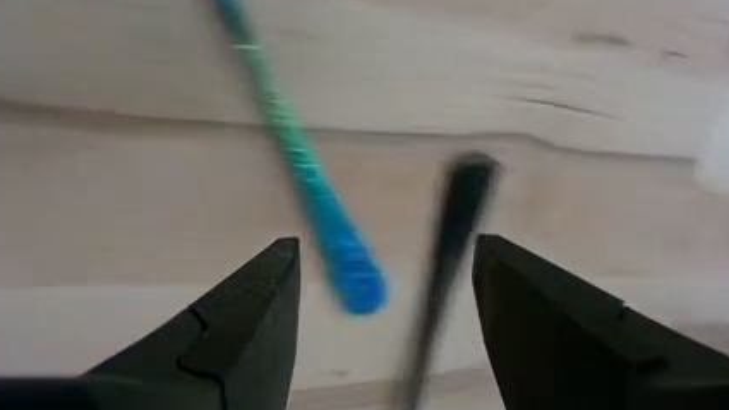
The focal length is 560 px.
If a cover slid in from the right edge of the image, would the blue spoon at pixel x=285, y=141 be hidden after or before the dark spoon handle at pixel x=451, y=256?
(A) after (B) before
A

Suppose a calibration error shifted a marker from the dark spoon handle at pixel x=451, y=256 to the blue spoon at pixel x=285, y=141. In which direction is the shift, right or left?
(A) left (B) right
A

